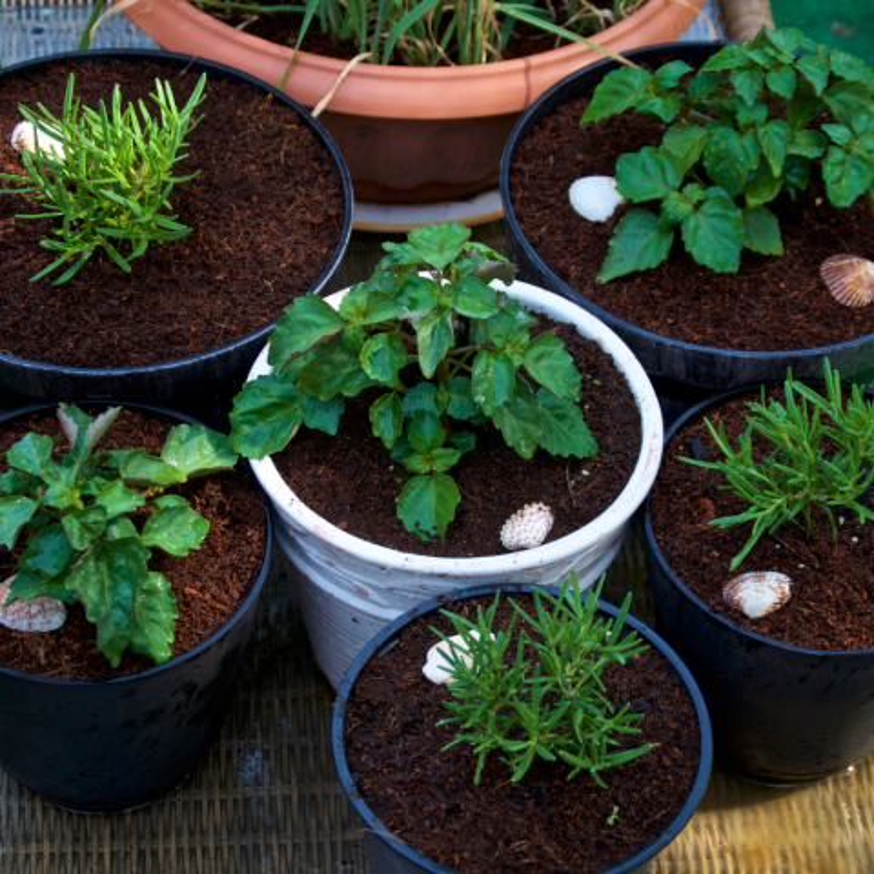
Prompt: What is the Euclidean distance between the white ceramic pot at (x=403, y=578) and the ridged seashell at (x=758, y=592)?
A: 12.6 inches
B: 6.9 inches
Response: B

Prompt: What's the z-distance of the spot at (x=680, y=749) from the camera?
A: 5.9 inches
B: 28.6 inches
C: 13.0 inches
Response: B

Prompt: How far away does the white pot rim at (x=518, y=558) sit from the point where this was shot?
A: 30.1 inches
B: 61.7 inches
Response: A

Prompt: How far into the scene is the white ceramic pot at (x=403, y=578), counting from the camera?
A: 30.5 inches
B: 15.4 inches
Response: A

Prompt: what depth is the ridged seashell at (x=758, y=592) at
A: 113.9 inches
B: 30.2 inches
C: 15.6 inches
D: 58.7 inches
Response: B

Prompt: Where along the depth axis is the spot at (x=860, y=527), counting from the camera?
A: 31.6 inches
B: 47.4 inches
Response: A

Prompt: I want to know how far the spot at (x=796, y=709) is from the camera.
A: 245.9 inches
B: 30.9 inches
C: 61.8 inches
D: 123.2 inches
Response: B

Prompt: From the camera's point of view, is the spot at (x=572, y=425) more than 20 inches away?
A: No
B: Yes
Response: B

